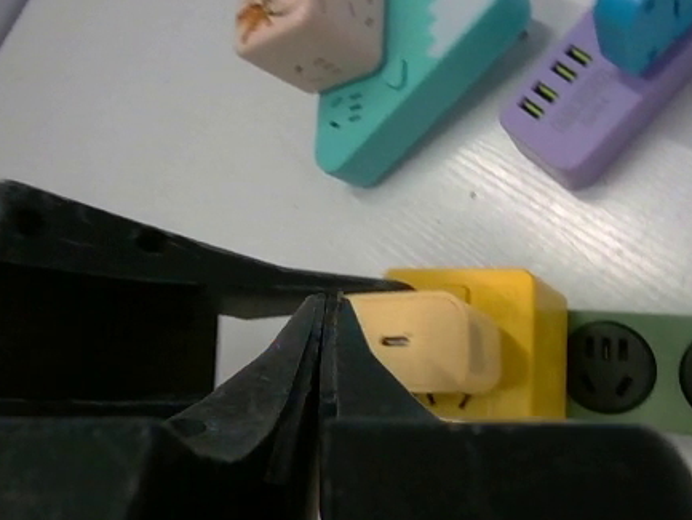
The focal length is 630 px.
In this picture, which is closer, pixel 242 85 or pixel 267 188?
pixel 267 188

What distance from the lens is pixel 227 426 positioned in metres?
0.076

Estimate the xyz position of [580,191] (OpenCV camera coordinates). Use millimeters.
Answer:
(113, -33, 299)

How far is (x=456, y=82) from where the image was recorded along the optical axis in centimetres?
31.5

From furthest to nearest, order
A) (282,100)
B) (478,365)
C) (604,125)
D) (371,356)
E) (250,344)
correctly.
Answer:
(282,100) > (250,344) > (604,125) > (478,365) > (371,356)

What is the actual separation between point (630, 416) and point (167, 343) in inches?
7.07

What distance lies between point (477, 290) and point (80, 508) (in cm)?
20.0

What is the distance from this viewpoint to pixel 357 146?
327mm

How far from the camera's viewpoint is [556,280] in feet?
0.976

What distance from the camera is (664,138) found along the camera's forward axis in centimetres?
28.4

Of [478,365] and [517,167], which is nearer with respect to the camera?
[478,365]

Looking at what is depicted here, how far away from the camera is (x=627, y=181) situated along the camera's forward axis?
0.289m

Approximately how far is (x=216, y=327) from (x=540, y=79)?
19.4 centimetres

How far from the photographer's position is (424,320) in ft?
0.575

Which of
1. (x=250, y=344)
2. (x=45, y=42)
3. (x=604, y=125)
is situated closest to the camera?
(x=604, y=125)

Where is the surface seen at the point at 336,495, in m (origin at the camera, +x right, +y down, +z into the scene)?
(0.000, 0.012, 0.032)

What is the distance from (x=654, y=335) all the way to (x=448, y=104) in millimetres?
152

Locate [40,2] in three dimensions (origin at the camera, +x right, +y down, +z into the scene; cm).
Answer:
(-29.0, -24.4, 58.3)

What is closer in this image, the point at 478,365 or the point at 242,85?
the point at 478,365

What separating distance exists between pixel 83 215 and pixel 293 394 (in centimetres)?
10.7

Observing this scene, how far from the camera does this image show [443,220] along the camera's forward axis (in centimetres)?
33.3

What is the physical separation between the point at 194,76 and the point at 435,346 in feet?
1.145

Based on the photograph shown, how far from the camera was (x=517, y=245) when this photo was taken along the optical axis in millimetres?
310
